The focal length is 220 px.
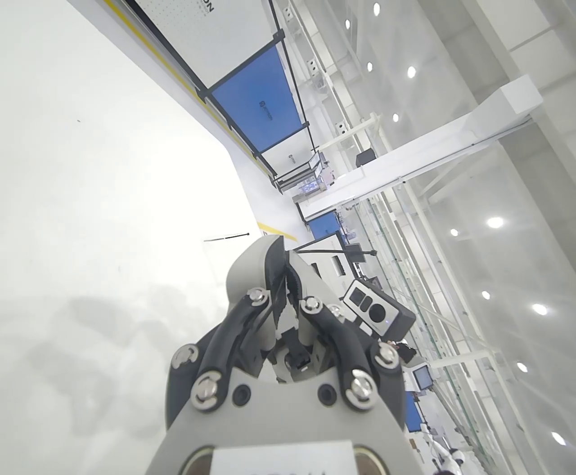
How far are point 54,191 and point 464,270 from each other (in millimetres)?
5202

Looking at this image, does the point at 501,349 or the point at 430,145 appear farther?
the point at 501,349

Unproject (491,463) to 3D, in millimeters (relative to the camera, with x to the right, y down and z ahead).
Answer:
(4160, 4263, 3655)

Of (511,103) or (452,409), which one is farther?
(452,409)

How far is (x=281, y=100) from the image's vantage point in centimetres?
237.4

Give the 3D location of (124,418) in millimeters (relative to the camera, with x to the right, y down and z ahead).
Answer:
(-132, 137, 161)

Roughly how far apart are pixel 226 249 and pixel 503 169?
3.988m

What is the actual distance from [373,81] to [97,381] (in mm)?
6037

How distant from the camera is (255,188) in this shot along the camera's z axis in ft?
8.692

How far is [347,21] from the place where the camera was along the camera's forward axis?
4340 mm

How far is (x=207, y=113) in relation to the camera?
2.031m

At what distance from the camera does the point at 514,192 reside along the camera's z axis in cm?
261.7

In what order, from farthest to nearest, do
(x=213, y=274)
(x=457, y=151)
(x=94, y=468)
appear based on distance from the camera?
(x=457, y=151) > (x=213, y=274) > (x=94, y=468)

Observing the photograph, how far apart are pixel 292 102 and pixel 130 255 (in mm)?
2869

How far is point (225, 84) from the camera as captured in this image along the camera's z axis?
1.962 m

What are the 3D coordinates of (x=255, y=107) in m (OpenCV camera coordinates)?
(-0.333, -1.661, 2.330)

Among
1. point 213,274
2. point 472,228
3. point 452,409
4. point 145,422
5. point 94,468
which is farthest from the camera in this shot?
point 452,409

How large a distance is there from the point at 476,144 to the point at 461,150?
171mm

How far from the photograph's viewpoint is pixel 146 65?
4.478ft

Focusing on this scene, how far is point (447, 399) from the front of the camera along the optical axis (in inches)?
164.58

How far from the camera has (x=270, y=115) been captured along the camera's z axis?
8.276 ft

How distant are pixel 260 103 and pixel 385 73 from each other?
3.380 meters

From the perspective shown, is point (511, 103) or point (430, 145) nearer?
point (511, 103)
